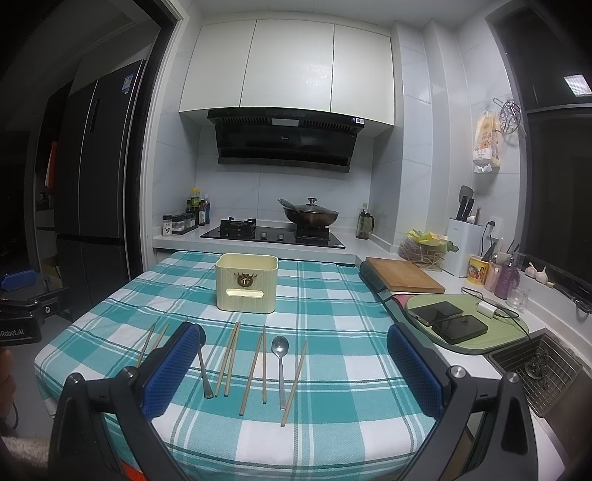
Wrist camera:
the spoon near column 280, row 345 z distance from camera	0.44 m.
the box near column 245, row 278 measured width	0.16 m.
distance from the spoon near column 280, row 345 to the wooden cutting board near column 402, row 276	0.50 m.
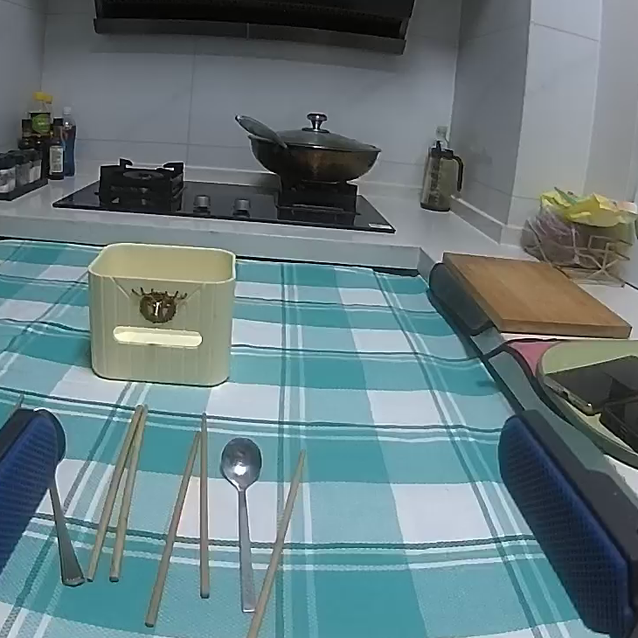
the spoon near column 242, row 459 z distance from camera	0.44 m.
distance from the spoon near column 242, row 459 to the box near column 160, row 301	0.19 m.
